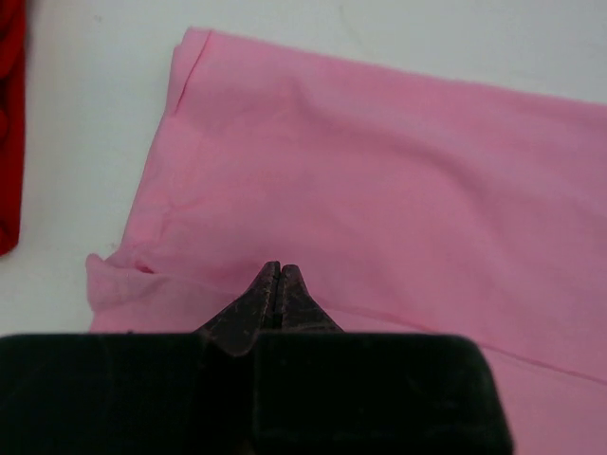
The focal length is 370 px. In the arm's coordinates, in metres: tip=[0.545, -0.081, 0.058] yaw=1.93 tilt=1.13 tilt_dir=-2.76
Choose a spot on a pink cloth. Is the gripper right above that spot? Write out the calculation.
Pink cloth: pixel (432, 204)
Where the gripper would land: (289, 283)
Offset right in the image ≈ 0.073 m
Offset up in the image ≈ 0.040 m
Image right, in the arm's axes = (cos(yaw), sin(yaw)) = (cos(1.93), sin(1.93)) = (-0.352, 0.936)
Image up, in the arm's axes = (-sin(yaw), cos(yaw)) = (-0.936, -0.352)
Move = offset right × image right + offset up × image up = 0.073 × (-0.352, 0.936) + 0.040 × (-0.936, -0.352) = (-0.063, 0.054) m
Goal = tip + move = (0.545, -0.081) + (-0.063, 0.054) = (0.482, -0.027) m
Length of the move = √((-0.063)² + 0.054²) = 0.083 m
Lined up (within 0.02 m)? 0.083 ≥ 0.02, so no
